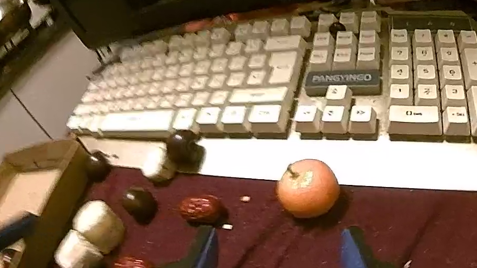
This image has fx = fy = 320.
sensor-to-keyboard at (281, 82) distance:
24.1 cm
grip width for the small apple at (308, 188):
3.5 cm
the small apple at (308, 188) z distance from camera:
17.4 cm
